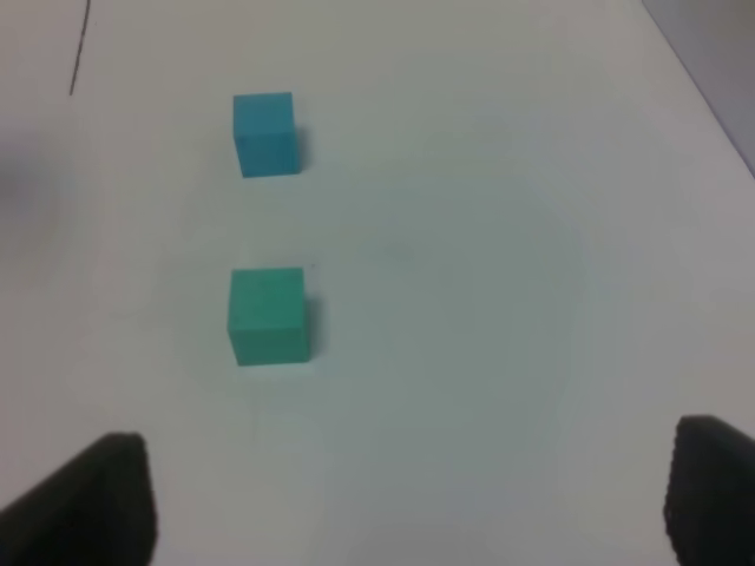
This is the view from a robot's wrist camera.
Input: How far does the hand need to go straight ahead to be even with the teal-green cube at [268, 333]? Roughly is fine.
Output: 0.25 metres.
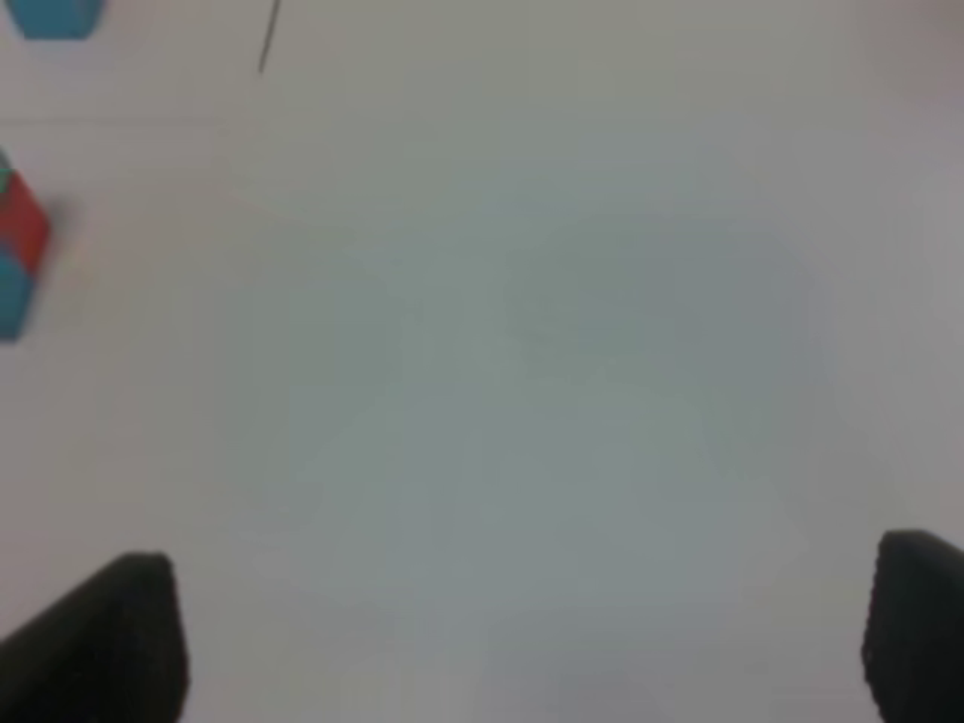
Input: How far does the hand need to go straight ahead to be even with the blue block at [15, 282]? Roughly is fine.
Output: 0.35 metres.
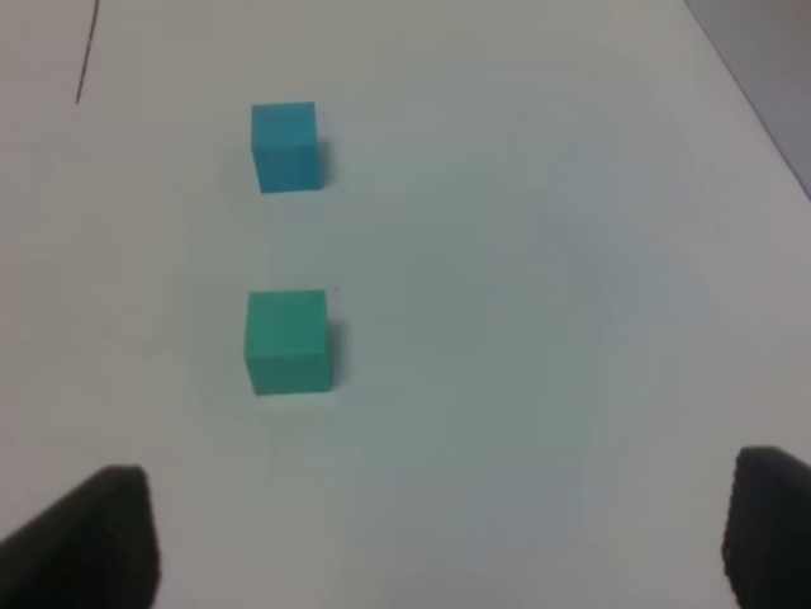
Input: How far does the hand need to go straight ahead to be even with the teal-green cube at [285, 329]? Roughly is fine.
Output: 0.26 metres.
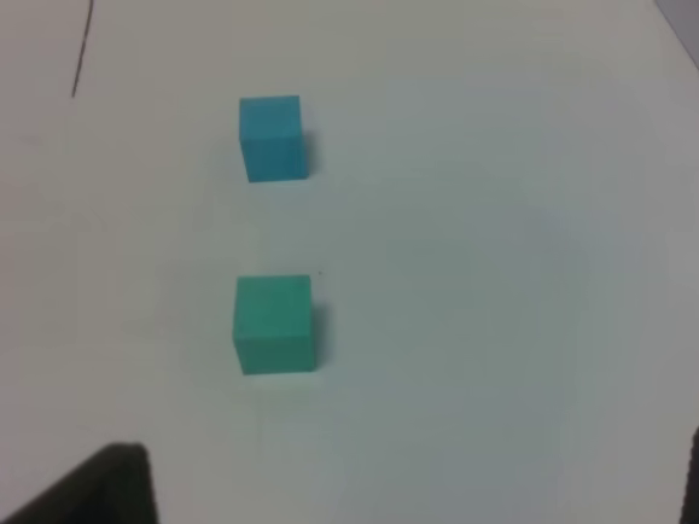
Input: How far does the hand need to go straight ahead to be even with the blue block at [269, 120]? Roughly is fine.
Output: 0.39 metres.
